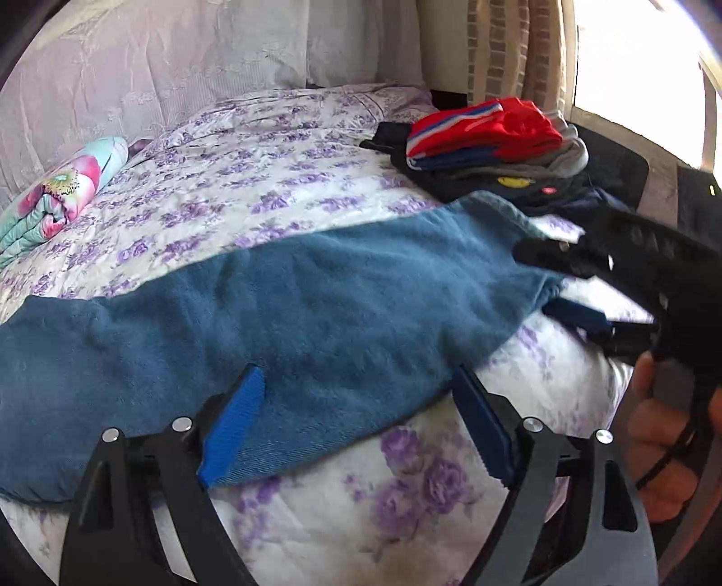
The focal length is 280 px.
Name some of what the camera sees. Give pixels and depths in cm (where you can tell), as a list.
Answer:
- rolled floral blanket [54,193]
- floral bedspread [270,180]: 33.0 cm
- grey headboard [158,67]

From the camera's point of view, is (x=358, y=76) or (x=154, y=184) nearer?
(x=154, y=184)

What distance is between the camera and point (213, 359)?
11.8cm

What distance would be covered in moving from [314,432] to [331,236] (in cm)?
12.1

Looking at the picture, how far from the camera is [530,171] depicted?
28.5cm

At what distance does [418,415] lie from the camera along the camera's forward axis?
0.351 feet

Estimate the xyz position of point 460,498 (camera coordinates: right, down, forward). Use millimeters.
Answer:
(38, 76, 79)

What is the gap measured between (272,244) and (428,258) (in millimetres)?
99

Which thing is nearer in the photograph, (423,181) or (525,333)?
(525,333)

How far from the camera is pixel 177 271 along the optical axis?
5.96 inches

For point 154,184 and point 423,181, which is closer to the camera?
point 423,181

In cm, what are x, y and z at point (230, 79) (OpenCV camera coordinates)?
(-35.1, -59.2, 51.8)

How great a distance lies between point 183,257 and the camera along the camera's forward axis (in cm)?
19.4

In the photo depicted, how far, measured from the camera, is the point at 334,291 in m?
0.147

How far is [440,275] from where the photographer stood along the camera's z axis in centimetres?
16.2

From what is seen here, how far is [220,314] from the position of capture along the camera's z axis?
0.446 ft

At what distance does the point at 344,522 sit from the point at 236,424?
50 mm

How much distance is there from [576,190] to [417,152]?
23.3 centimetres
